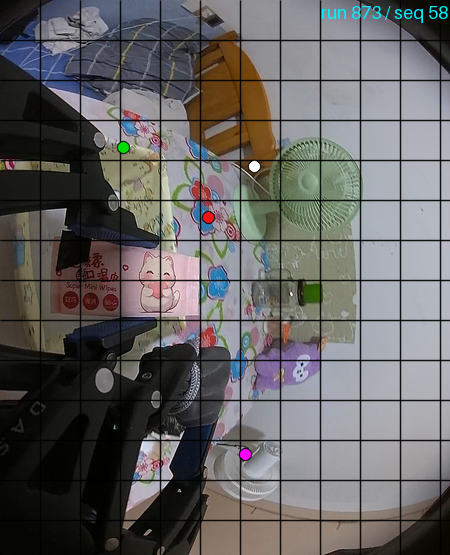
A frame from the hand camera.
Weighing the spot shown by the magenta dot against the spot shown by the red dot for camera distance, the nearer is the spot shown by the red dot.
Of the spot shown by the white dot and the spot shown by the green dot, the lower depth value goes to the spot shown by the green dot.
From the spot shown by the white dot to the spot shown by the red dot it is 34 centimeters.
